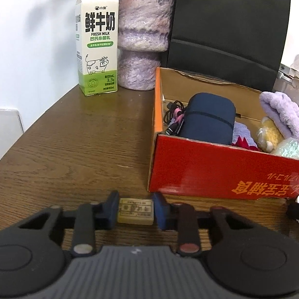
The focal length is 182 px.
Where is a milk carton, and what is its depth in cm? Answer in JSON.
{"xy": [97, 43], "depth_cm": 29.2}
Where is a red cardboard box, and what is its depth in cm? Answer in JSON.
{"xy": [223, 177], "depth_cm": 15.2}
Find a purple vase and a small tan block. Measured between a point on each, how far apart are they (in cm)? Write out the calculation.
Purple vase: at (142, 38), depth ≈ 30.5 cm
Small tan block: at (136, 211), depth ≈ 15.0 cm
Gap across the image ≈ 27.2 cm
Depth gap = 30.5 - 15.0 = 15.5 cm
Total distance = √(gap across the image² + depth gap²) = √(27.2² + 15.5²) = 31.3 cm
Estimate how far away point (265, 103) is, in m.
0.229
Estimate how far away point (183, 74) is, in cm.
30.7
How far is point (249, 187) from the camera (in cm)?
15.8
